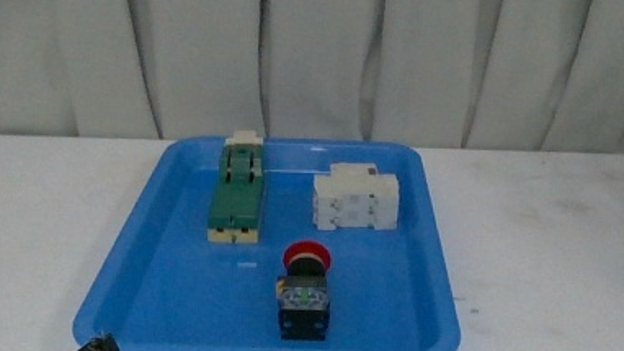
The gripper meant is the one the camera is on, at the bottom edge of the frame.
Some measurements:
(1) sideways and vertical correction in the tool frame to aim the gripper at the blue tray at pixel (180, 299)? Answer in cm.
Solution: 11.6 left / 25.2 down
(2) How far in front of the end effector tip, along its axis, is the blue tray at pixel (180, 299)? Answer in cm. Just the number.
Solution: 33.3
